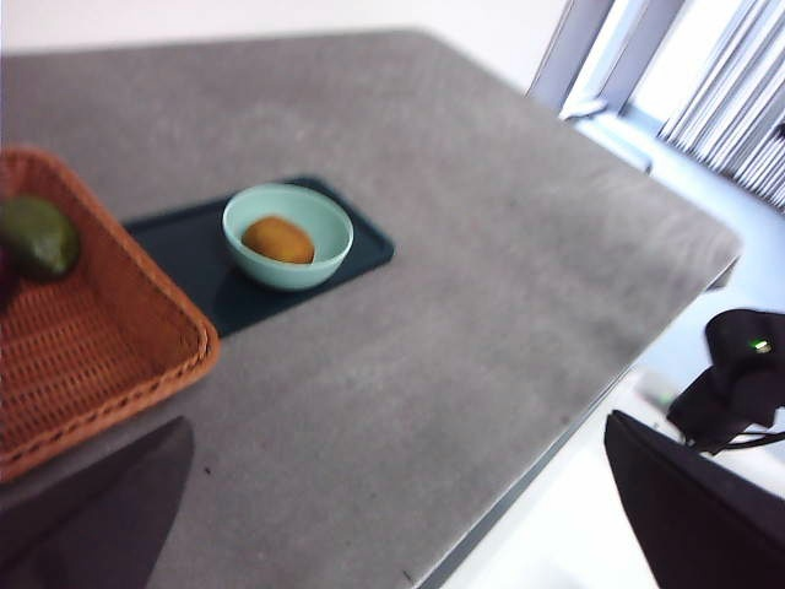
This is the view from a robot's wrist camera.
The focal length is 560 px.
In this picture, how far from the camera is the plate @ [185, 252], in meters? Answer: 0.538 m.
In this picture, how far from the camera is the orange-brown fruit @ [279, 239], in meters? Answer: 0.525 m.
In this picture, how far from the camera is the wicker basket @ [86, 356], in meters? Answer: 0.424 m.
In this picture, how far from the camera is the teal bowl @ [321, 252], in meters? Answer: 0.572 m.
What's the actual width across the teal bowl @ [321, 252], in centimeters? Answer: 12.0 cm.
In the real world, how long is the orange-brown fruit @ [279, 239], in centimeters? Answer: 6.7 cm.
